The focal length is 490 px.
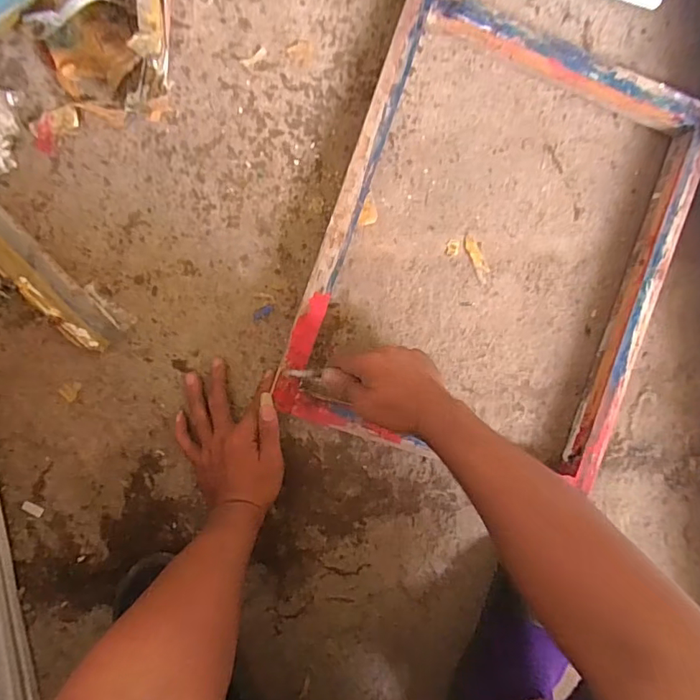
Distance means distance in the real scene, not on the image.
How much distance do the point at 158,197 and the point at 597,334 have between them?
0.55m

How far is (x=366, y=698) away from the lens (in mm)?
579

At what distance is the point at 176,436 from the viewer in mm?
544

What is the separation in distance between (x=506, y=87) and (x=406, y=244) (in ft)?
0.73

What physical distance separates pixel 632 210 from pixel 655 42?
0.659ft

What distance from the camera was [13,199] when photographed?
51.1cm

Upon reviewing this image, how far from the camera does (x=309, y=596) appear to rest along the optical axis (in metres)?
0.57

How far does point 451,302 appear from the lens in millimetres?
601

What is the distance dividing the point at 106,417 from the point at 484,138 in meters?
0.55

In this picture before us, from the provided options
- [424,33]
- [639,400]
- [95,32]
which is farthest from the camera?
[639,400]

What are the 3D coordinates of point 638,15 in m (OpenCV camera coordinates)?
(0.352, -0.408, 0.622)

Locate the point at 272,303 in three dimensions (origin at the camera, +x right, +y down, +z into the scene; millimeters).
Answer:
(-90, -54, 569)

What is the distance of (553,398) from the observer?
622 millimetres

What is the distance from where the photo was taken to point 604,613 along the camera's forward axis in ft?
1.03

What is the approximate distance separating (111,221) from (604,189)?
0.58 meters

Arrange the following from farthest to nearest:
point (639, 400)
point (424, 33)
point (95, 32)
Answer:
1. point (639, 400)
2. point (424, 33)
3. point (95, 32)

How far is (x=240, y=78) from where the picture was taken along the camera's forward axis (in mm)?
551

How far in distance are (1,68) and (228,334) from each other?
13.92 inches

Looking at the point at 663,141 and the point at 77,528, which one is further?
the point at 663,141

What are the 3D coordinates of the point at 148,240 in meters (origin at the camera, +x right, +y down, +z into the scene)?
(-0.221, -0.120, 0.540)

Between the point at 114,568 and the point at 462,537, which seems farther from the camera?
the point at 462,537

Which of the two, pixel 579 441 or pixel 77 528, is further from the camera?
pixel 579 441

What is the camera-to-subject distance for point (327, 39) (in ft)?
1.86
